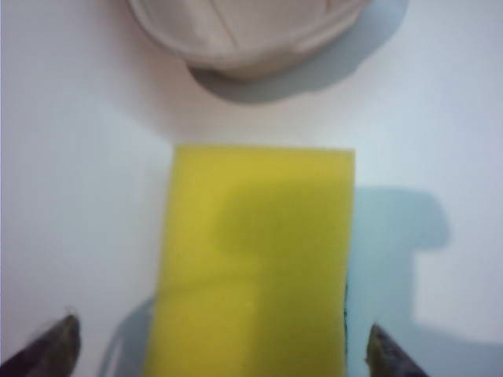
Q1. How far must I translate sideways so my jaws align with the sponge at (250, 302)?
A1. Probably 0.7 cm to the right.

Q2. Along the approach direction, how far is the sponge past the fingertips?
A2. Something like 1.9 cm.

